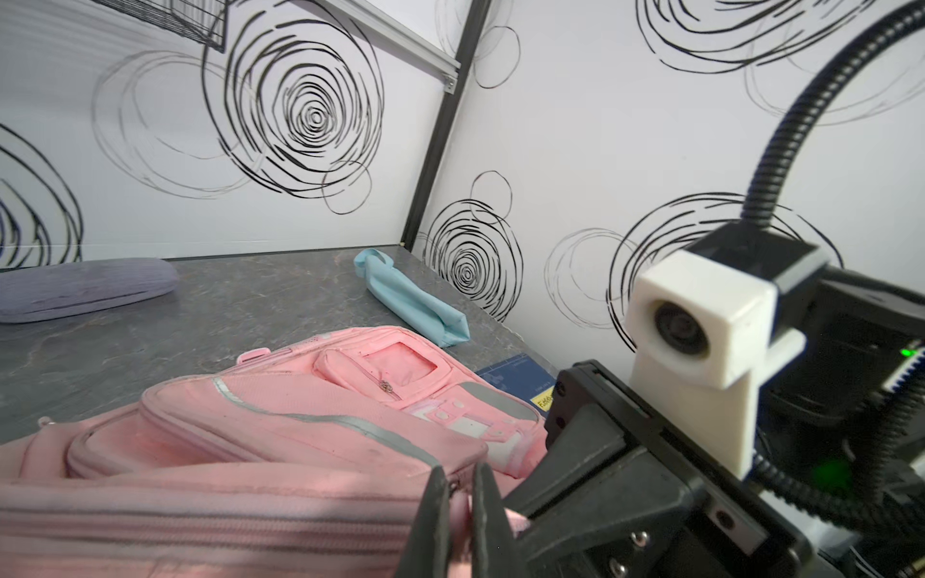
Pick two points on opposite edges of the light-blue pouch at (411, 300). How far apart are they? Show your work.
Actual span ≈ 25.8 cm
Edges: (355, 257), (464, 341)
Apparent span = sqrt((464 - 355)^2 + (341 - 257)^2) = 138 px
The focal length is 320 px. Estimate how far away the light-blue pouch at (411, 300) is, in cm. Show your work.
Depth = focal length * actual span / apparent span = 320 * 25.8 / 138 = 59.8 cm
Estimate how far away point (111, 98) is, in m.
0.412
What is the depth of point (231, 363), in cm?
39.4
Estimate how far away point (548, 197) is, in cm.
68.9
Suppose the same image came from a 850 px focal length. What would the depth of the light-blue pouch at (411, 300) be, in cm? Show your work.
Depth = focal length * actual span / apparent span = 850 * 25.8 / 138 = 158.9 cm
